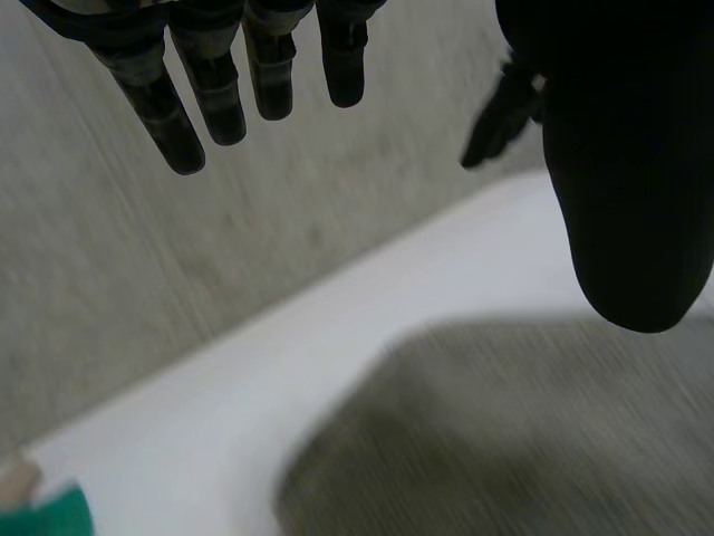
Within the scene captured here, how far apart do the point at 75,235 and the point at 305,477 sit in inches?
17.67

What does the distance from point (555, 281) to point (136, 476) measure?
15.19 inches

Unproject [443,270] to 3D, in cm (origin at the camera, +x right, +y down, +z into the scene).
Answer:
(10.0, -0.1, 51.5)

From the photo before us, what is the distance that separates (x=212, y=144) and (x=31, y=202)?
0.228 m

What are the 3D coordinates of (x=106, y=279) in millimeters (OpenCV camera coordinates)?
(-322, 10, 557)

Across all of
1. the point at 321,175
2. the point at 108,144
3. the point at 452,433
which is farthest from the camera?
the point at 321,175

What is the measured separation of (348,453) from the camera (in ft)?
0.902

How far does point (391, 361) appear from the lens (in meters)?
0.362

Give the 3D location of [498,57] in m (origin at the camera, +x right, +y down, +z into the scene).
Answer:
(0.280, -0.429, 0.870)

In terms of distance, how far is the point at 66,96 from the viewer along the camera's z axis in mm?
525

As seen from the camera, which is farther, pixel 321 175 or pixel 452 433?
pixel 321 175

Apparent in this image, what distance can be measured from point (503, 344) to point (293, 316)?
329 millimetres

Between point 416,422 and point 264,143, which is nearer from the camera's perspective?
point 416,422

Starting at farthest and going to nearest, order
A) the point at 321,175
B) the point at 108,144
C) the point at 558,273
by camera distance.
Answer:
the point at 321,175
the point at 108,144
the point at 558,273

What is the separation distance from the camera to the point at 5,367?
0.510 metres

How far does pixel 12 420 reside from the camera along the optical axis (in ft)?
1.696

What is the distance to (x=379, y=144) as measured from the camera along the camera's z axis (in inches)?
29.35

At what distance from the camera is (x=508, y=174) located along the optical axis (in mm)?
900

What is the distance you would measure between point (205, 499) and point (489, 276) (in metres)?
0.319

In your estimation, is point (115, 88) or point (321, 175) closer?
point (115, 88)

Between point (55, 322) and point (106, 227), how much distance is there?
0.429ft

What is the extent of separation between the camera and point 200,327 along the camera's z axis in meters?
0.618

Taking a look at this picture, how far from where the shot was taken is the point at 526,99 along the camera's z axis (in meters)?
0.178
